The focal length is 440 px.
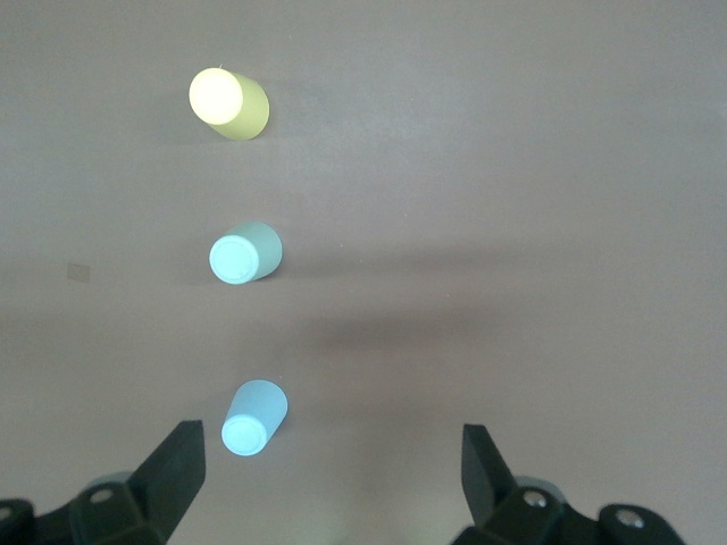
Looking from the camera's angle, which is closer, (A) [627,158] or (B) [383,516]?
(A) [627,158]

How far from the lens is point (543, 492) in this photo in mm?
107

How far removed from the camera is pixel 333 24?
0.52 meters

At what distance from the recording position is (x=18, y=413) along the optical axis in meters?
0.62

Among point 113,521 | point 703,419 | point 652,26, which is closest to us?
point 113,521

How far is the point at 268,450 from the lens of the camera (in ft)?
2.07

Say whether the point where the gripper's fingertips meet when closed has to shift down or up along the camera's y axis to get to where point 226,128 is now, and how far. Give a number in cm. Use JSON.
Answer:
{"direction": "up", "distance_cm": 22.1}

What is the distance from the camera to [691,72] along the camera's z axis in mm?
518

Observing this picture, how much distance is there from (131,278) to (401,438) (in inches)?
16.95

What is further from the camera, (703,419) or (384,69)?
(703,419)

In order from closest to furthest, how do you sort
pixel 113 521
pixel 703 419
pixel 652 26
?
1. pixel 113 521
2. pixel 652 26
3. pixel 703 419

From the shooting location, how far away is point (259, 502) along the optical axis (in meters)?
0.65

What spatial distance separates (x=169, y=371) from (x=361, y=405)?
0.27 m

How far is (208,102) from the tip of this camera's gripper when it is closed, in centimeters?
40.5

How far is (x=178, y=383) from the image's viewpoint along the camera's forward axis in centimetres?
61.2

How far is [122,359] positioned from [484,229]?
52.2cm

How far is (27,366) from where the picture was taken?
2.001 ft

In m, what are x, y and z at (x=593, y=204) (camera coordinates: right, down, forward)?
(0.287, -0.088, 0.551)

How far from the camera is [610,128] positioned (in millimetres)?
532

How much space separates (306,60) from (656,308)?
54.9 centimetres

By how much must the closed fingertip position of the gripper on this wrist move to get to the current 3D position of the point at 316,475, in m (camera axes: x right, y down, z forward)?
(-0.062, 0.233, 0.473)

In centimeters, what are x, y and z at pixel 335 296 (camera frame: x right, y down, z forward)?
(-4.1, 3.0, 58.2)

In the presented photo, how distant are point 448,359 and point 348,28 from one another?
17.09 inches

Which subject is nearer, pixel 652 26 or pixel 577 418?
pixel 652 26

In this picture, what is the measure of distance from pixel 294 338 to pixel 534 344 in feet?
1.06

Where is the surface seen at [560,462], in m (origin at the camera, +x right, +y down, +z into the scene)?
(0.279, 0.271, 0.626)

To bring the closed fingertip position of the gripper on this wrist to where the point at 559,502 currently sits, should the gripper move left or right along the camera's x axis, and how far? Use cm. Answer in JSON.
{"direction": "right", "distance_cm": 5.6}
